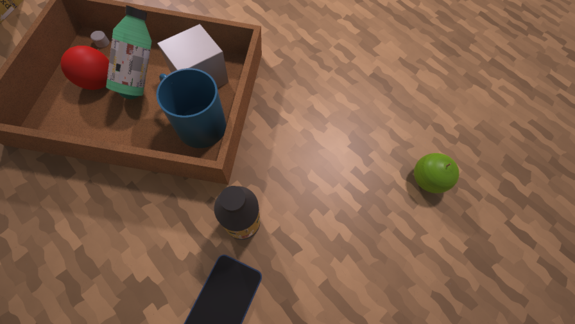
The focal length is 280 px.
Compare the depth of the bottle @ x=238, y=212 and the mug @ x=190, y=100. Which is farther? Of the bottle @ x=238, y=212 and the mug @ x=190, y=100, the more remote from the camera is the mug.
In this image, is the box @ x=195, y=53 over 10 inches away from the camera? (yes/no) Yes
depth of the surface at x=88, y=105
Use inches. From where the picture was taken, the surface at x=88, y=105 is about 20.9 inches away.
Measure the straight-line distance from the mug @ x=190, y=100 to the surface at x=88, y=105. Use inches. The straight-line distance between the mug @ x=190, y=100 and the surface at x=88, y=105 is 7.8 inches.
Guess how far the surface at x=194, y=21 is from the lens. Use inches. The distance between the lens and the surface at x=194, y=21 is 21.3 inches.
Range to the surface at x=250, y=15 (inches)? The surface at x=250, y=15 is at a depth of 25.7 inches.
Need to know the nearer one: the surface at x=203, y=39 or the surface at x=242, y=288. The surface at x=203, y=39 and the surface at x=242, y=288 differ in depth, and the closer of them is the surface at x=242, y=288.
